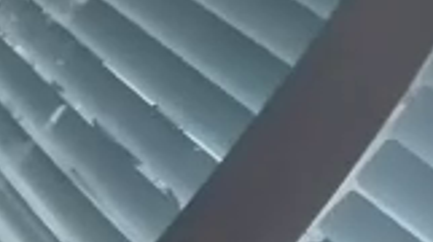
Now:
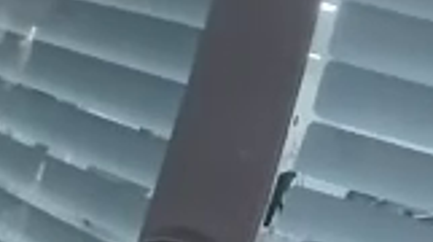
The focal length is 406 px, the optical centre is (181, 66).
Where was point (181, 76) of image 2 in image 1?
[214, 75]
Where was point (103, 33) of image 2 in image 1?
[156, 8]
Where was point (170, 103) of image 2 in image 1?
[191, 94]
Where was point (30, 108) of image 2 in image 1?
[64, 53]
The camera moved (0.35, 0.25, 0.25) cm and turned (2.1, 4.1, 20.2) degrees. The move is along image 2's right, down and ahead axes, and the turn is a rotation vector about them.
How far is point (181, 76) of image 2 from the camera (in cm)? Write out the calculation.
Match in image 1: (214, 75)
Lens distortion: small
With the camera's turn undone = (214, 75) rotated by (-2.1, -4.1, -20.2) degrees = (189, 83)
Parallax in x = 189 - 181 = 8 px, too small to triangulate
Depth by eye ≈ 15.6 cm
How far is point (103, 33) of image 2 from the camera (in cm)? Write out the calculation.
Match in image 1: (156, 8)
Lens distortion: small
With the camera's turn undone = (156, 8) rotated by (-2.1, -4.1, -20.2) degrees = (111, 40)
Parallax in x = 111 - 103 = 8 px, too small to triangulate
Depth by eye ≈ 17.0 cm
